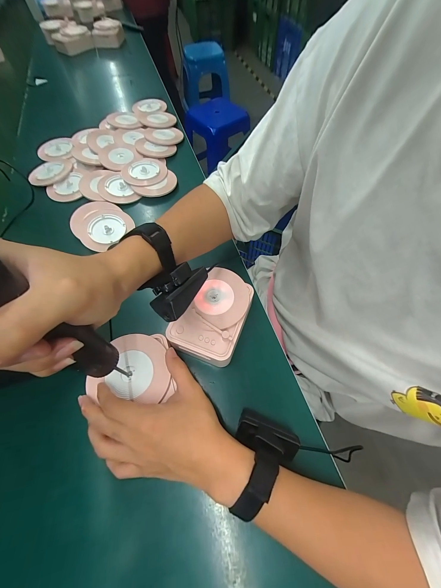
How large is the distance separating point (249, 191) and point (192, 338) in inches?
8.05

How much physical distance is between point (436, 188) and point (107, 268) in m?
0.233

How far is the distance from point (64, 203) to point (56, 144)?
0.215m

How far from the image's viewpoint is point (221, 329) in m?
0.321

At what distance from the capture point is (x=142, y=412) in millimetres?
236

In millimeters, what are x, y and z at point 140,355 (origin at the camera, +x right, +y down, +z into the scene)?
(-105, 81, 304)

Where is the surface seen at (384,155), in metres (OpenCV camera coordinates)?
(0.122, -0.103, 0.172)

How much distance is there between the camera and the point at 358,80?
164 mm

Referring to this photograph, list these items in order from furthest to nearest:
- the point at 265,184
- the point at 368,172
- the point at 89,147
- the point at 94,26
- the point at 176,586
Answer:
the point at 94,26 > the point at 176,586 > the point at 89,147 > the point at 265,184 > the point at 368,172

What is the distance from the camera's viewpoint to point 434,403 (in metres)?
0.193

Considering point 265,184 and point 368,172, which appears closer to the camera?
point 368,172

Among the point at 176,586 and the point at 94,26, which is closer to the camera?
the point at 176,586

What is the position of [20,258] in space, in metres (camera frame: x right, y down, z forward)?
(-0.119, -0.021, 0.138)

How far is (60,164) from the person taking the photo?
0.549 metres

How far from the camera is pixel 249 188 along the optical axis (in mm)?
280

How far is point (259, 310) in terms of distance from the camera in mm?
377

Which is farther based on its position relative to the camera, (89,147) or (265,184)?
(89,147)

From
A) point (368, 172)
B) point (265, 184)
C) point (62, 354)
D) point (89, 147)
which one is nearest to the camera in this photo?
point (62, 354)

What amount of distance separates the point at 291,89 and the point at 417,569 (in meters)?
0.440

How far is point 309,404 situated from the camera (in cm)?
45.4

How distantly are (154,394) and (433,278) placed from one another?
29.1 centimetres

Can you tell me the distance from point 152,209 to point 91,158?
0.688ft

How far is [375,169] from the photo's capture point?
0.178 meters
